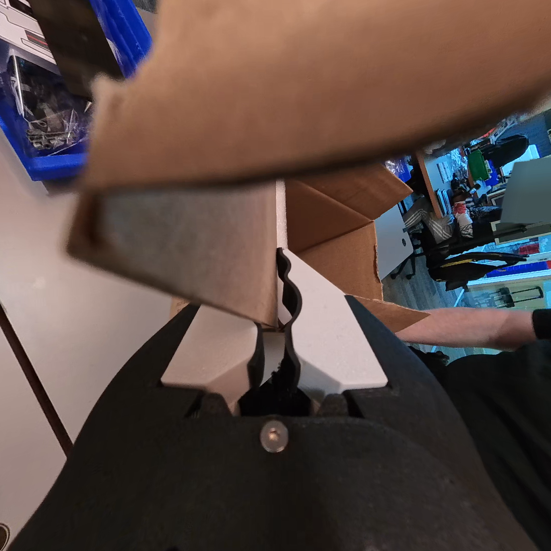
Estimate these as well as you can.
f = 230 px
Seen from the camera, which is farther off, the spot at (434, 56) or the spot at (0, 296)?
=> The spot at (0, 296) is further.
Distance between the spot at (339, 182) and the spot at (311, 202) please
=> About 3.3 cm apart.
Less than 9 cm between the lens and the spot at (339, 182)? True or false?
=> false
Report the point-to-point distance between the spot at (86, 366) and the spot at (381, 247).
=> That's roughly 88.8 cm.
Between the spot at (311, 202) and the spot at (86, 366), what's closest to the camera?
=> The spot at (311, 202), by the look of it.
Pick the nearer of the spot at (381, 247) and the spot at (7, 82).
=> Closer: the spot at (7, 82)
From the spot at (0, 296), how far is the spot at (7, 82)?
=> 24.5 cm
